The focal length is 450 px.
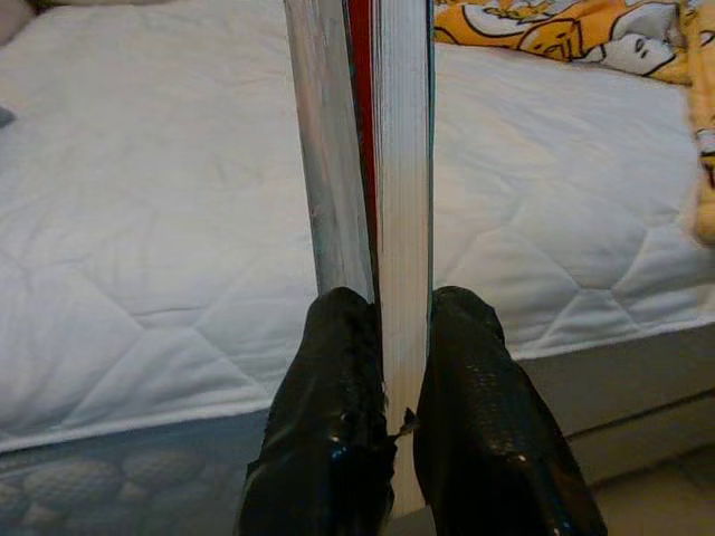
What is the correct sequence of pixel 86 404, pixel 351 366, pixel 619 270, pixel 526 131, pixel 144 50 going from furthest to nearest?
pixel 144 50 > pixel 526 131 > pixel 619 270 > pixel 86 404 > pixel 351 366

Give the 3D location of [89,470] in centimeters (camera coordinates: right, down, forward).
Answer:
(-21.7, 16.7, 37.5)

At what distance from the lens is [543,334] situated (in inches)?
17.07

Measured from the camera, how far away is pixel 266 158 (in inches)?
21.21

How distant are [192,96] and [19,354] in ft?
1.521

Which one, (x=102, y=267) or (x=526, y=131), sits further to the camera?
(x=526, y=131)

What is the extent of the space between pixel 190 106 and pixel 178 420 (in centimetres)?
47.0

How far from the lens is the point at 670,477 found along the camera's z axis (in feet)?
2.821

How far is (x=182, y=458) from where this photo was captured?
39.2cm

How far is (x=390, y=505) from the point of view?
0.067m

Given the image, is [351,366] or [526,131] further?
[526,131]

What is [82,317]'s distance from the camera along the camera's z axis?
1.211 ft

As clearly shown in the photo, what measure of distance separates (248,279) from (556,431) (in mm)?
360

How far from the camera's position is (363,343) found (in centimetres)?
7.1

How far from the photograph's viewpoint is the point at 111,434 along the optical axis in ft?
1.176

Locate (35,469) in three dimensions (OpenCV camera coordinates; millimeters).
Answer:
(-252, 160, 362)

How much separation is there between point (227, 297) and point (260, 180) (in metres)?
0.165

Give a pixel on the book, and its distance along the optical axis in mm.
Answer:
(387, 168), 70 mm
